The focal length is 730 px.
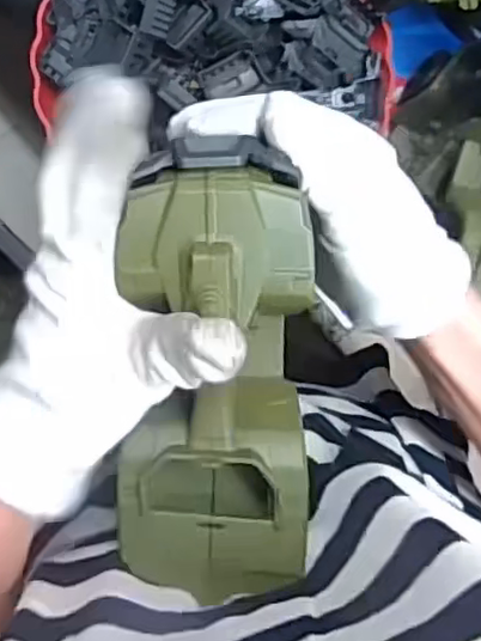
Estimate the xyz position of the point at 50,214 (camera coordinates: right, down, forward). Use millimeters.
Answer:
(-81, -45, 299)

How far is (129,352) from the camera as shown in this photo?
0.950 feet

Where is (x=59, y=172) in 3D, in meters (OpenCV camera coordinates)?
(-0.077, -0.063, 0.296)

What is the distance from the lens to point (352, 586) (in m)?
0.296

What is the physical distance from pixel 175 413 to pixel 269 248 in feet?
0.276

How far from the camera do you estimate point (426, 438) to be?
452 mm

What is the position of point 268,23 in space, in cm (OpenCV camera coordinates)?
(2.0, -21.0, 49.9)

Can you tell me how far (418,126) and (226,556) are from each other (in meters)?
0.350

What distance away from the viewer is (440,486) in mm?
420

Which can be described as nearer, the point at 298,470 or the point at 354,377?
the point at 298,470

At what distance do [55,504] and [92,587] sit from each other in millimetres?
36

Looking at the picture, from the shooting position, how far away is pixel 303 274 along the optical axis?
0.967 ft

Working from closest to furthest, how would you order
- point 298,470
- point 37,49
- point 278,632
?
point 278,632 < point 298,470 < point 37,49

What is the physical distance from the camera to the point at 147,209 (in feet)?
0.953

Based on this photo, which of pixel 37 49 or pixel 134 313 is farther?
pixel 37 49

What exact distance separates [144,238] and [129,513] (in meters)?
0.118

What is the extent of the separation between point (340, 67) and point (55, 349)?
0.323 meters

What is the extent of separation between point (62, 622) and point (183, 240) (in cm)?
15.4

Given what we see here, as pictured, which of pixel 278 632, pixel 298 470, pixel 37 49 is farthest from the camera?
pixel 37 49

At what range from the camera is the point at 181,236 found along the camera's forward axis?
0.949ft

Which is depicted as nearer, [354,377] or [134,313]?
[134,313]

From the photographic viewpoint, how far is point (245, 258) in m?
0.293

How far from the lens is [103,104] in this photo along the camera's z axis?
0.287 metres
